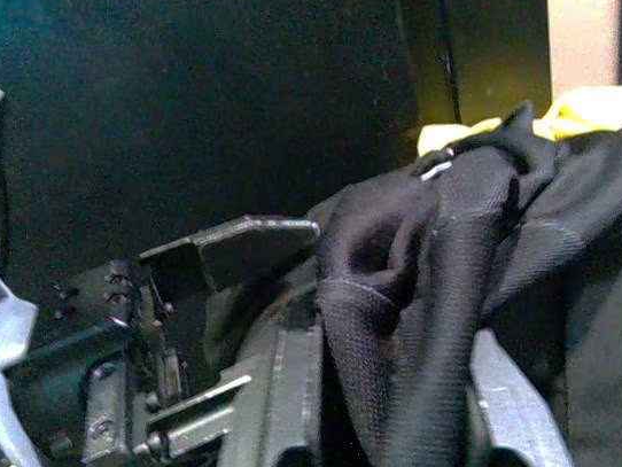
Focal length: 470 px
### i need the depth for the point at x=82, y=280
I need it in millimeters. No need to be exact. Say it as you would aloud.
one hundred sixty-nine millimetres

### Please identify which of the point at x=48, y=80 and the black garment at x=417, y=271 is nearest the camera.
the black garment at x=417, y=271

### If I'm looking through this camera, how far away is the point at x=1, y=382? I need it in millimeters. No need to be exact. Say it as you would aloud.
one hundred twenty-six millimetres

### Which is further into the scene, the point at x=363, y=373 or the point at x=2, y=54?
the point at x=2, y=54

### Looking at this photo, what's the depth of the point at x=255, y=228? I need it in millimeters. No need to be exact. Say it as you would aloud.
one hundred ninety millimetres

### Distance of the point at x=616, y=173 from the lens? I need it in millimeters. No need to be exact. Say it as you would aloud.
one hundred six millimetres

